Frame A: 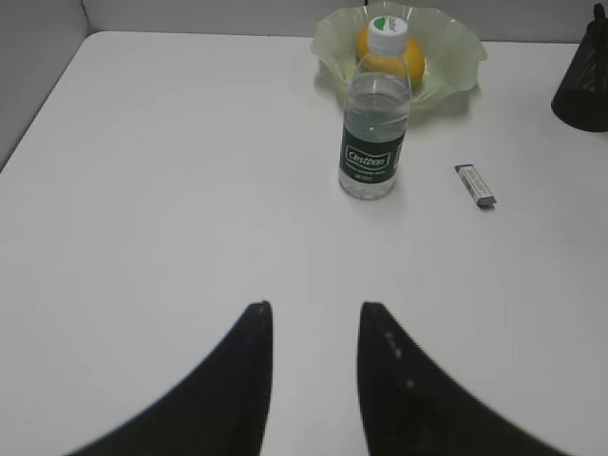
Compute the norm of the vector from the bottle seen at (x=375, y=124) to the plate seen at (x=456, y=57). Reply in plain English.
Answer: roughly 10.5 inches
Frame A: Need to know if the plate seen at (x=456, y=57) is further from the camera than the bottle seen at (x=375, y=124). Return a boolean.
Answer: True
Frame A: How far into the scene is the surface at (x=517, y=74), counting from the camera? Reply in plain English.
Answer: Depth: 25.1 inches.
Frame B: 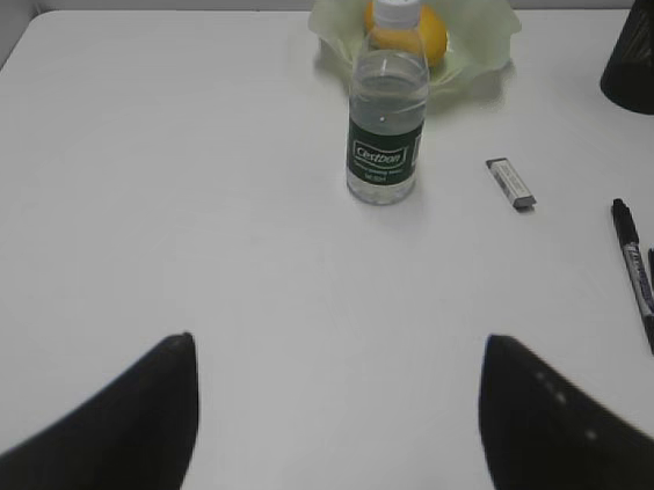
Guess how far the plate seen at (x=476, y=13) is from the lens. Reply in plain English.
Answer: Roughly 23.8 inches from the viewpoint.
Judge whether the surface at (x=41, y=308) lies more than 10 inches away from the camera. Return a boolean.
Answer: True
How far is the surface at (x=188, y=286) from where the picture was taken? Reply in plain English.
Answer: 16.6 inches, roughly.
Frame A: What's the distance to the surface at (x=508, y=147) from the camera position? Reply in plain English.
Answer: Maybe 21.1 inches.
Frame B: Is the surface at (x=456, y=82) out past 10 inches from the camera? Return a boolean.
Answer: True
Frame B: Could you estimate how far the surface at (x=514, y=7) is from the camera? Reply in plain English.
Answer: Close to 26.9 inches.
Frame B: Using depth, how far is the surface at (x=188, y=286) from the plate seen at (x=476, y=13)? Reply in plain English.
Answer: About 16.7 inches.
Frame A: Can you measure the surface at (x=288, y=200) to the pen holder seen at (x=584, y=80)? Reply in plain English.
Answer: Around 14.4 inches.
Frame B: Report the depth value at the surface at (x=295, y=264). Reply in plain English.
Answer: Depth: 17.2 inches.
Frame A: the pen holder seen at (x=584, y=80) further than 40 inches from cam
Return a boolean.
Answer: False
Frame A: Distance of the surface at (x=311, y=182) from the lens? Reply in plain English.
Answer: The surface at (x=311, y=182) sits about 19.3 inches away.
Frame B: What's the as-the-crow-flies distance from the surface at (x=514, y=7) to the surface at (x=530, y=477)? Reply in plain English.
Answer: Roughly 27.4 inches.
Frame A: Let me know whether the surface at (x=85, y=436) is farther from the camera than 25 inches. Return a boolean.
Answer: False
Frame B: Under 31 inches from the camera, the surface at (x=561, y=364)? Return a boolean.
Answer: True
